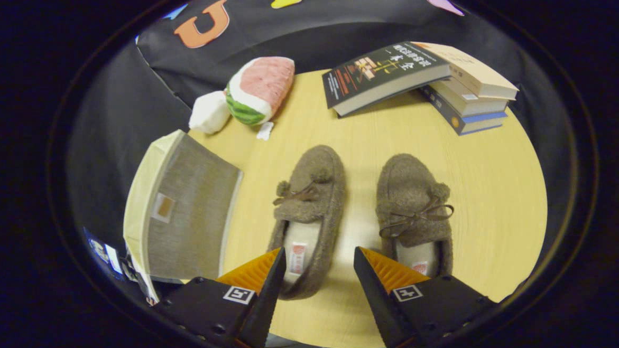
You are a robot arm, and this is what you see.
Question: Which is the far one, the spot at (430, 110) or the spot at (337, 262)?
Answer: The spot at (430, 110).

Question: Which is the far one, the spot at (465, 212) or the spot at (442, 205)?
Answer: The spot at (465, 212).

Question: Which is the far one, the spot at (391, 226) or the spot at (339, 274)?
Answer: The spot at (339, 274).

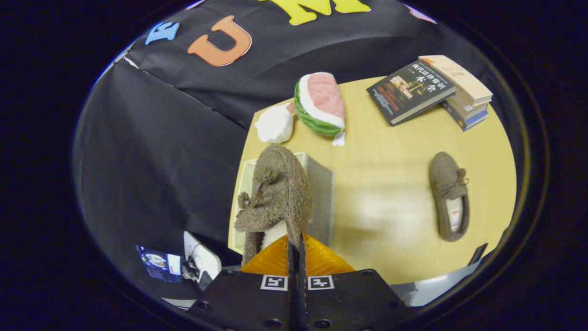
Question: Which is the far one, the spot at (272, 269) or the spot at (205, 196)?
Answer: The spot at (205, 196).

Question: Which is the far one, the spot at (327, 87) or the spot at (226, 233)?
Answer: The spot at (226, 233).

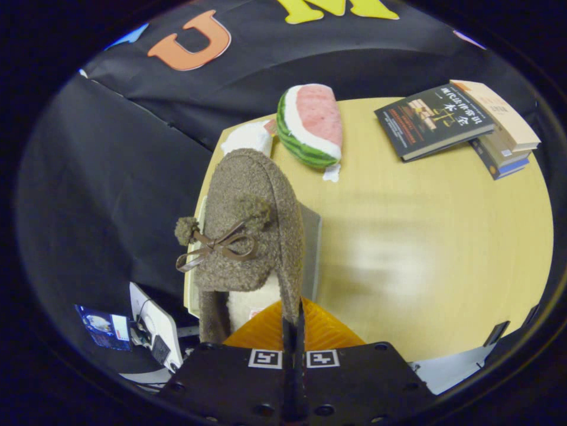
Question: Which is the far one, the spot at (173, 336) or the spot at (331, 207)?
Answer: The spot at (173, 336).

